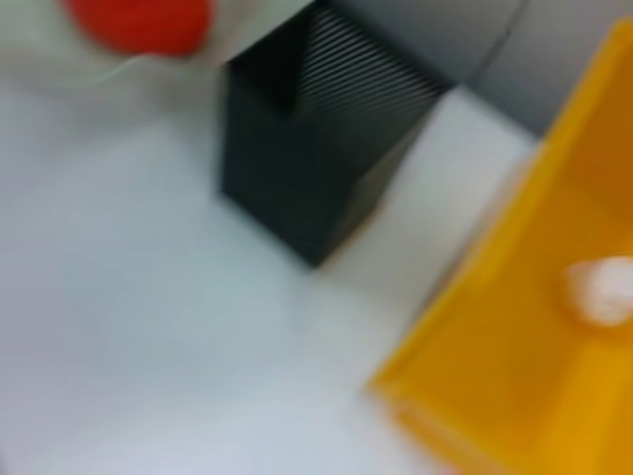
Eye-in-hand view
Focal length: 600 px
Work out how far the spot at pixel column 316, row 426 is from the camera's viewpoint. Roughly 29.4 cm from the viewpoint.
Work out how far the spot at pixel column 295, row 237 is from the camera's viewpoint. Roughly 31.7 cm from the viewpoint.
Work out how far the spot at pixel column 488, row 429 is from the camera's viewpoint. Roughly 31.2 cm from the viewpoint.
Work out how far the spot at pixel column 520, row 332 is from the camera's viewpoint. Roughly 33.6 cm from the viewpoint.
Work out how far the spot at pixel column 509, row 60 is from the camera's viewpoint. Roughly 43.5 cm from the viewpoint.
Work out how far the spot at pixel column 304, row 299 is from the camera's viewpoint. Roughly 31.9 cm from the viewpoint.
